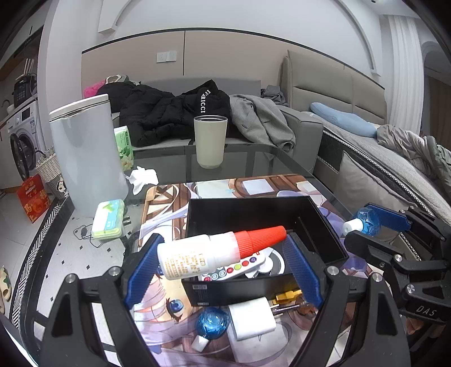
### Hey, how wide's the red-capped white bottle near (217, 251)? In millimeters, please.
Roughly 21mm.

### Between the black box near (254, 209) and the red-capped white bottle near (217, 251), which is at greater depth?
The black box.

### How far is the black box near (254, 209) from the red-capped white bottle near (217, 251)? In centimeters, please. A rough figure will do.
Roughly 15cm.

